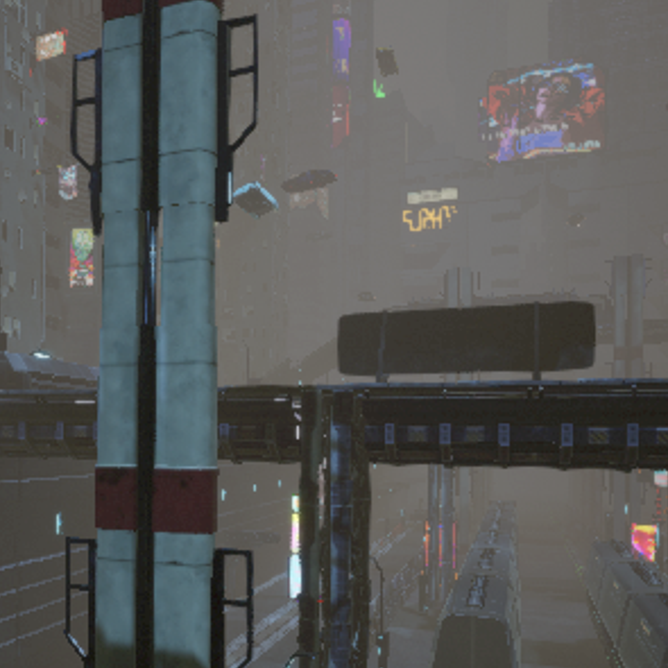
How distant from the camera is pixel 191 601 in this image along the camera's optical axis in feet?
37.3

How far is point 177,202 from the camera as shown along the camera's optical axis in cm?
1247

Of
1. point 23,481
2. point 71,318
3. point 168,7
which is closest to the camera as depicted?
point 168,7

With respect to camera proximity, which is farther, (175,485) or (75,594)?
(75,594)

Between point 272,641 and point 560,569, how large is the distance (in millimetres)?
41398

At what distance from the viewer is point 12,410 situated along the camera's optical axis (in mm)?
20916

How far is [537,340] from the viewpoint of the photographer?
74.9 ft

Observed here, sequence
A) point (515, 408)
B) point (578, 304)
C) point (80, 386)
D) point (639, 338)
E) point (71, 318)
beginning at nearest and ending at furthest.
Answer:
point (515, 408), point (578, 304), point (80, 386), point (71, 318), point (639, 338)

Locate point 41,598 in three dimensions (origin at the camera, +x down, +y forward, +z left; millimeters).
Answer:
(10481, 26150, 11512)

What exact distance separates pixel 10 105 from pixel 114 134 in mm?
38592

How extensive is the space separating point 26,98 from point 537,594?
51938 millimetres

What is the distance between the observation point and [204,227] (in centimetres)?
1245

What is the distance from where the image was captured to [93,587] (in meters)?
12.1

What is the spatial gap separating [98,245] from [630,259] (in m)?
46.1

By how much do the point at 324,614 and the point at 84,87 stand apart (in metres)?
46.9

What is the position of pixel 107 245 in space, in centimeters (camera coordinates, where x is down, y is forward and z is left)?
(-152, 1274, 406)

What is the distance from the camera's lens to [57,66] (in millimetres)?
54263

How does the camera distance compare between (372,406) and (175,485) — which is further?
(372,406)

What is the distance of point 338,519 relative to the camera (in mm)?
18432

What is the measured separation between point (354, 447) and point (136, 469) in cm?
858

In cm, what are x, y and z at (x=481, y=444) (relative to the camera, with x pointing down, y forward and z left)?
(282, 1818, -347)

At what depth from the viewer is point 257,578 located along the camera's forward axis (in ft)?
168

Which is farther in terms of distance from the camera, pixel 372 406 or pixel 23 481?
pixel 23 481
